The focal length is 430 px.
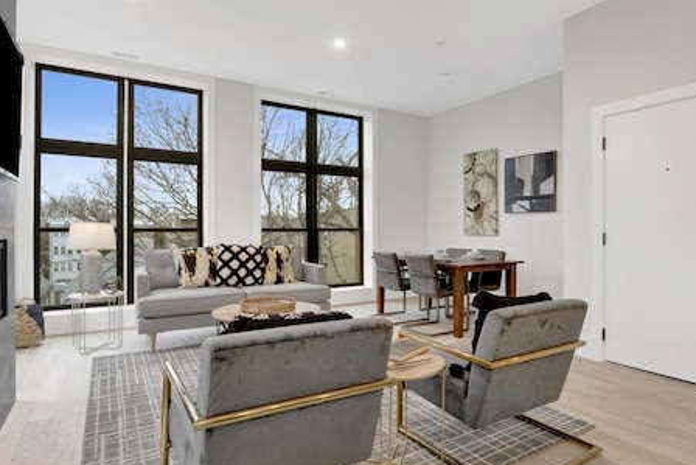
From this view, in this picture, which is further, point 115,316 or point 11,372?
point 115,316

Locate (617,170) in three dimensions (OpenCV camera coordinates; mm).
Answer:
(2228, -513, 3445)

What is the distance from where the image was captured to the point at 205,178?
5.43 metres

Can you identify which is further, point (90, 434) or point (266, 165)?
point (266, 165)

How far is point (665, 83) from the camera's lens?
10.2 feet

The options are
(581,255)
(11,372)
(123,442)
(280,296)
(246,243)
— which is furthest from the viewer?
(246,243)

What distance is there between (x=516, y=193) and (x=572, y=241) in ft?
6.12

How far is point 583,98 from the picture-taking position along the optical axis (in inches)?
145

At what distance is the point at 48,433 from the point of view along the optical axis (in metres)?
2.51

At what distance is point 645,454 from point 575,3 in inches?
133

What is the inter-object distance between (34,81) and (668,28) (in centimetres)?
582

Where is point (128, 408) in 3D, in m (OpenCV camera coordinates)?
(-1.37, 1.10, 2.82)

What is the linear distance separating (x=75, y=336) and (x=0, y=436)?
2.28 meters

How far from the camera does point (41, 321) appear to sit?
4399 millimetres

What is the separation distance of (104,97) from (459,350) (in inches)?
196

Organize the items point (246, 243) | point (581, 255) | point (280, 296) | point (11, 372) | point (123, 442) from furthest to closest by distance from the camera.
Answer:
point (246, 243), point (280, 296), point (581, 255), point (11, 372), point (123, 442)

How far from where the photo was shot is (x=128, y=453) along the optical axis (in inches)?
89.0

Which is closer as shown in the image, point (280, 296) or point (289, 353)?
point (289, 353)

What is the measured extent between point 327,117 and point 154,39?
109 inches

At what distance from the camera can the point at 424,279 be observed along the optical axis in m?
4.75

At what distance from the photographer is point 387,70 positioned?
514cm

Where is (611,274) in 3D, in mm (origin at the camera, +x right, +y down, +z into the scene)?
(2208, 349, 3500)

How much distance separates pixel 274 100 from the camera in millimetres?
6036
